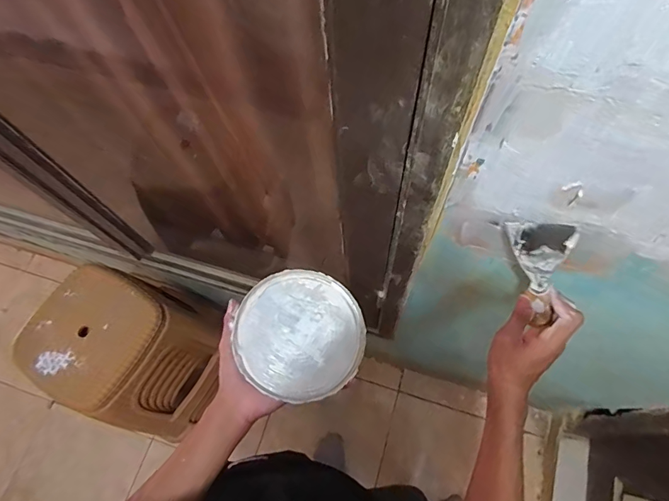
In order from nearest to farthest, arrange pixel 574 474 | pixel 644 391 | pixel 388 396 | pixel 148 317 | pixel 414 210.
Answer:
pixel 414 210, pixel 148 317, pixel 644 391, pixel 574 474, pixel 388 396

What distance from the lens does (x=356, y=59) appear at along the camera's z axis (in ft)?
1.039

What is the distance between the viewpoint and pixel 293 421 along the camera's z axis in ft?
4.713

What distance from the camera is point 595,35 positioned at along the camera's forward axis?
23.0 cm

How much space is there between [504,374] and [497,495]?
119 millimetres

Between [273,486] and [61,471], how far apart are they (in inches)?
44.95

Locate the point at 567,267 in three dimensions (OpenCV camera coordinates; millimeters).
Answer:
(261, 19, 462)

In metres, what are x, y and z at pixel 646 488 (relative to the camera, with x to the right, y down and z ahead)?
(0.706, 0.539, 0.934)

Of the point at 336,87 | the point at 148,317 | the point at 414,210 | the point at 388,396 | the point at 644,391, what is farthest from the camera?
the point at 388,396

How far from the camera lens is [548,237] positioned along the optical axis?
382mm

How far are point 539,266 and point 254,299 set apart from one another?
0.314 metres

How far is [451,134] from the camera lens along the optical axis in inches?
13.34

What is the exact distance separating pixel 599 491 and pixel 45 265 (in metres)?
1.976

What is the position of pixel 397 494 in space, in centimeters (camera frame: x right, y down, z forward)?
(12.3, 47.7, 80.6)

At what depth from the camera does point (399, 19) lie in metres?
0.272

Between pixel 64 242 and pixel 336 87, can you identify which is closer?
pixel 336 87

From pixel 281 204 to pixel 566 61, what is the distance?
1.184 meters

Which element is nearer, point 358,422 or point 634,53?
point 634,53

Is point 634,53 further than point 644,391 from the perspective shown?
No

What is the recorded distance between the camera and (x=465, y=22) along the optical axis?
0.821 feet

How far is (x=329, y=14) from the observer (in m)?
0.290

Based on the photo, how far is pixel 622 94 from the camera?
256 mm

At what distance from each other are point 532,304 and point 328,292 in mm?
231
